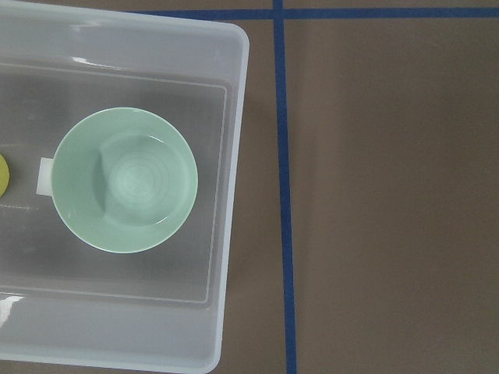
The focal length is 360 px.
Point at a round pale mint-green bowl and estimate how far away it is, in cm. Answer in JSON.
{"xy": [125, 171], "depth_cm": 34.3}
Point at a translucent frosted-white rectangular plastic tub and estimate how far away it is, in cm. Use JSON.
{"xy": [80, 304], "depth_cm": 33.6}
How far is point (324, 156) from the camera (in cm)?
35.2
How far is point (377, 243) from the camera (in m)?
0.354
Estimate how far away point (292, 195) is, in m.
0.351
